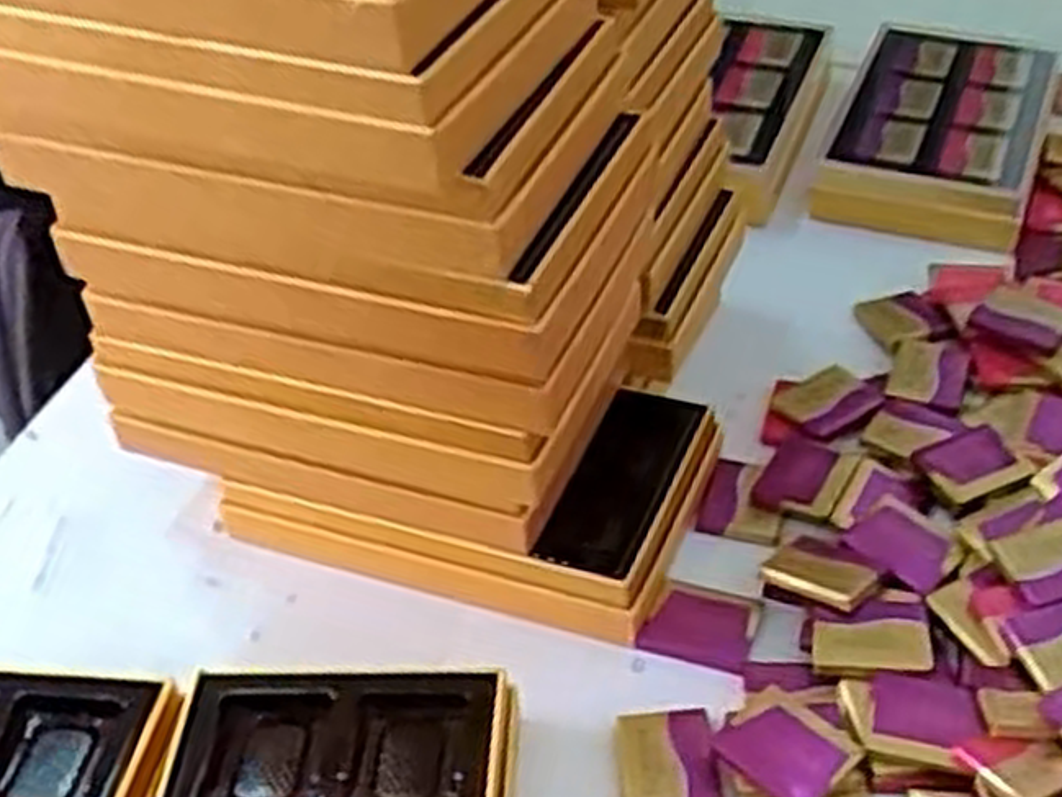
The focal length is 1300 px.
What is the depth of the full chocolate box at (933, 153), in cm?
68.3
